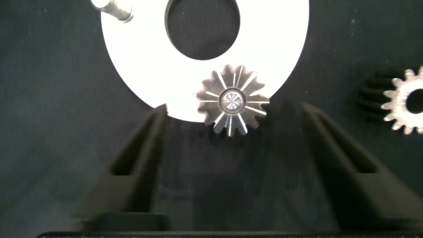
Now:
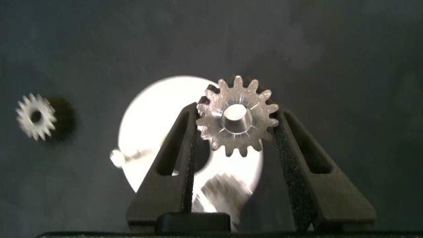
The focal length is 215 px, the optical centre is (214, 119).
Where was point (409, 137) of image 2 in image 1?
out of view
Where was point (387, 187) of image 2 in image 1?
out of view
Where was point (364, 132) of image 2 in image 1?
out of view
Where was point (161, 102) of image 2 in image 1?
out of view
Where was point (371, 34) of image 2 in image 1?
out of view
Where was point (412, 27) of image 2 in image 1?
out of view
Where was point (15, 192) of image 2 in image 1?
out of view
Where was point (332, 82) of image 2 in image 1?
out of view
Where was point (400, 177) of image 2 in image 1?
out of view
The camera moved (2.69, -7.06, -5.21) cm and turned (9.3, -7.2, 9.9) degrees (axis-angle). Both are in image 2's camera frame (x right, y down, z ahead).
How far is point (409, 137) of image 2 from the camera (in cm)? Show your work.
Same point in image 1: out of view, so can't triangulate
Depth ≈ 17.9 cm
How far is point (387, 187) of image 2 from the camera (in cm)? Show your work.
Same point in image 1: out of view, so can't triangulate
Depth ≈ 18.4 cm
